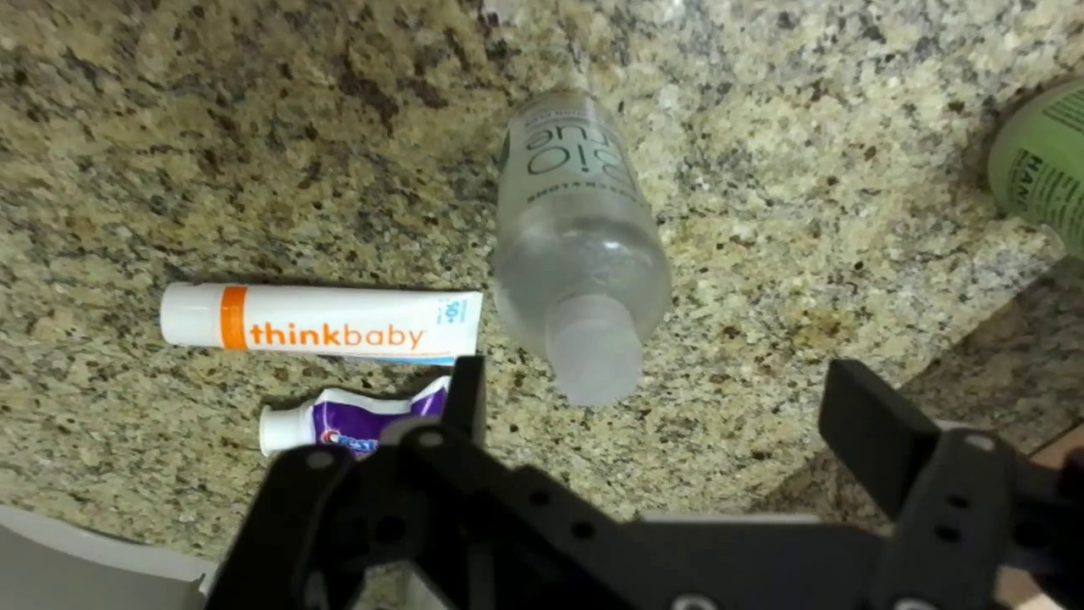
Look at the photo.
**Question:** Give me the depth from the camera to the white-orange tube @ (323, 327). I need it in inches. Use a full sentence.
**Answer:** From the viewpoint of this photo, the white-orange tube @ (323, 327) is 13 in away.

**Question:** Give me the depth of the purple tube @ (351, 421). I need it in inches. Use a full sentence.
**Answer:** From the viewpoint of this photo, the purple tube @ (351, 421) is 15 in away.

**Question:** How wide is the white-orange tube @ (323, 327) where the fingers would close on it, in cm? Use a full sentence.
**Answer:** The physical width of the white-orange tube @ (323, 327) comes out to 4 cm.

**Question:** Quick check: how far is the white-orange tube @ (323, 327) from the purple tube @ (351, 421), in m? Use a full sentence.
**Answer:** Measured point to point, the white-orange tube @ (323, 327) and the purple tube @ (351, 421) are 0.08 m apart.

